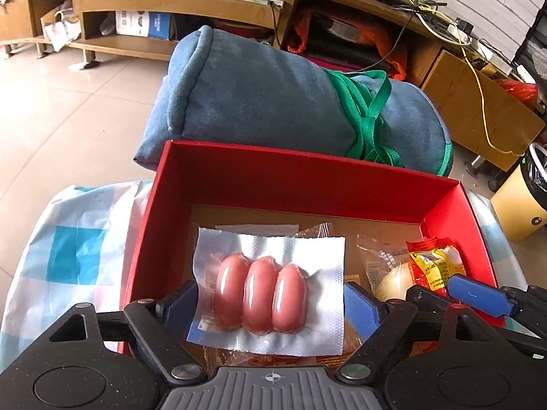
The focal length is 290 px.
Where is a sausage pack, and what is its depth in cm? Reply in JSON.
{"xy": [262, 296], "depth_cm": 14.0}
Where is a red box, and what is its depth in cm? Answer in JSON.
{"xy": [304, 180], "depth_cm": 24.4}
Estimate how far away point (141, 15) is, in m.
0.662
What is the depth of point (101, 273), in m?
0.208
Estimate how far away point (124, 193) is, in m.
0.251
